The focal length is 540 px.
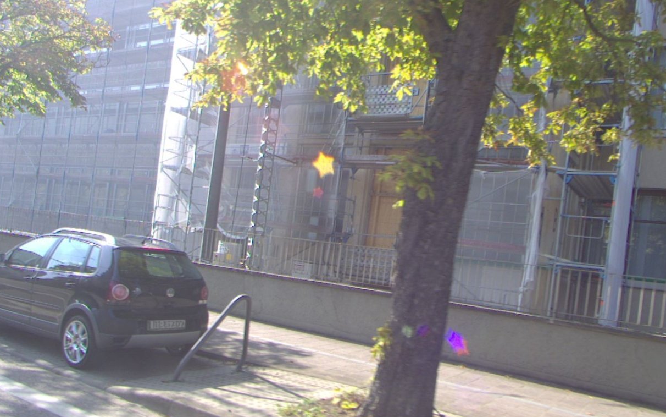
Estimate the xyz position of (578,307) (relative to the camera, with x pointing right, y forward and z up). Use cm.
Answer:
(742, 1573, -284)

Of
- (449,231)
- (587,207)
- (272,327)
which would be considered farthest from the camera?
(587,207)

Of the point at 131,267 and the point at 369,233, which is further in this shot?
the point at 369,233

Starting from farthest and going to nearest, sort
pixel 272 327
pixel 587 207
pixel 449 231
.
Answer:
pixel 587 207
pixel 272 327
pixel 449 231

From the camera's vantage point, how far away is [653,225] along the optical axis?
1544cm

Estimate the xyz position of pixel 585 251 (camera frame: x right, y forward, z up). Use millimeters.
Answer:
(7829, 16295, -1266)

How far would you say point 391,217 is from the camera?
16.5 m

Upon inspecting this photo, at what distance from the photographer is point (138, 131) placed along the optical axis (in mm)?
26439

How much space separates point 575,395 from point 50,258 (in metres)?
7.14

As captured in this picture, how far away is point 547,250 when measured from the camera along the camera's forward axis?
44.0 ft

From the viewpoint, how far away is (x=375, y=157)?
15324 millimetres

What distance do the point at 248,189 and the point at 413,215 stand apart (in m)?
13.5

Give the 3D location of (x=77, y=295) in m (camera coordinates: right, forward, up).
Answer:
(-2.97, 6.46, -0.98)

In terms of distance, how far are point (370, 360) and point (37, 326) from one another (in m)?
4.47

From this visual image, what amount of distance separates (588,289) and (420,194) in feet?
44.0

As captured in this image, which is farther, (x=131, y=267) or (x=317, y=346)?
(x=317, y=346)

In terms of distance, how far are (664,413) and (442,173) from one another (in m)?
4.83

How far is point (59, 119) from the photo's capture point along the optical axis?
30.4 m

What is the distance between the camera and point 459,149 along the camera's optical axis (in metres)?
4.66

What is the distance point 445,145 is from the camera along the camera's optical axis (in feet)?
15.5

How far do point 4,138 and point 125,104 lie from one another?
442 inches

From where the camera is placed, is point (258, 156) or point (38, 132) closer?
point (258, 156)

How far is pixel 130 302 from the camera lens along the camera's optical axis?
6.37m
